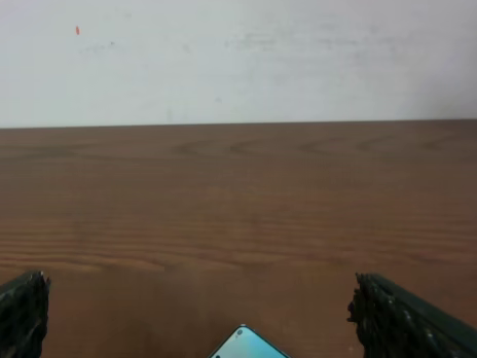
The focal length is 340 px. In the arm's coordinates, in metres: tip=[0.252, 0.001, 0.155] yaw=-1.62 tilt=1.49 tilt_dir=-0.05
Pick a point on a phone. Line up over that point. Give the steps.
Phone: pixel (246, 338)
Spot straight below the gripper: below the image
Offset right in the image: about 0.034 m
Offset up in the image: about 0.087 m
Image right, in the arm's axes = (cos(yaw), sin(yaw)) = (cos(-1.62), sin(-1.62)) = (-0.049, -0.999)
Image up, in the arm's axes = (-sin(yaw), cos(yaw)) = (0.999, -0.049)
Move = offset right * image right + offset up * image up = 0.034 * (-0.049, -0.999) + 0.087 * (0.999, -0.049) = (0.085, -0.038) m
Goal = tip + move = (0.252, 0.001) + (0.085, -0.038) = (0.337, -0.037) m
Distance to move = sqrt(0.085^2 + (-0.038)^2) = 0.093 m
Lined up before the move (within 0.02 m)? 0.093 >= 0.02, so no
